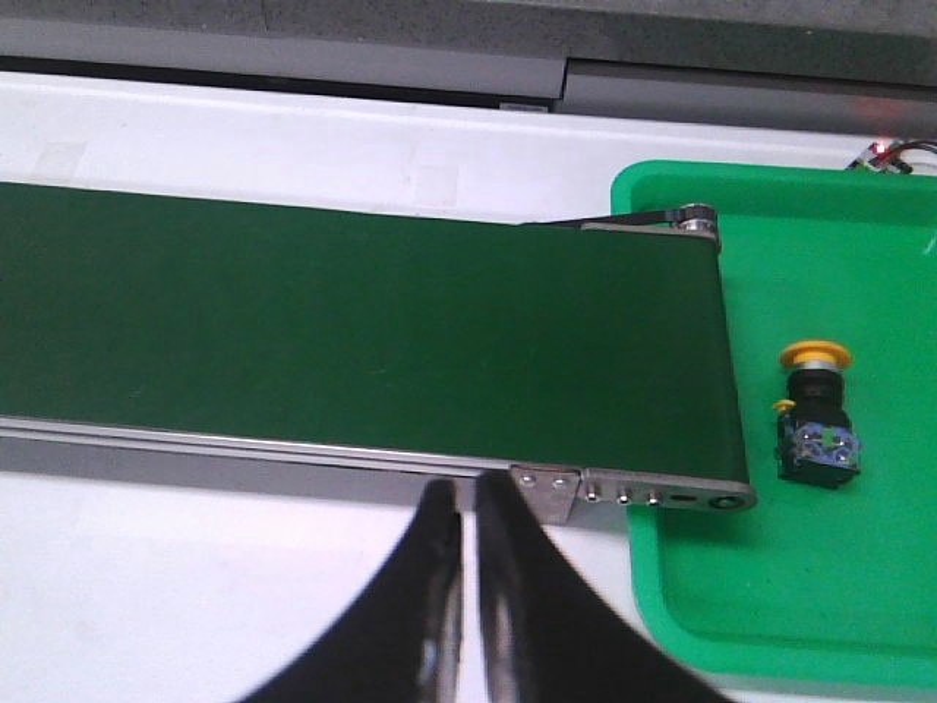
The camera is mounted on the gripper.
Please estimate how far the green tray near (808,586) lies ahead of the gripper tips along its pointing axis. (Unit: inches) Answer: 8.1
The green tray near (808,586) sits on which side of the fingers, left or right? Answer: right
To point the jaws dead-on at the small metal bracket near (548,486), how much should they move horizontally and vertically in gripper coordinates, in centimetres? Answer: right by 3.6, then down by 12.0
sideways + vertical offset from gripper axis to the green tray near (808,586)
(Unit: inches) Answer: right by 6.7, then down by 7.1
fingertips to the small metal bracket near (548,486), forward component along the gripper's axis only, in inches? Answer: 8.0
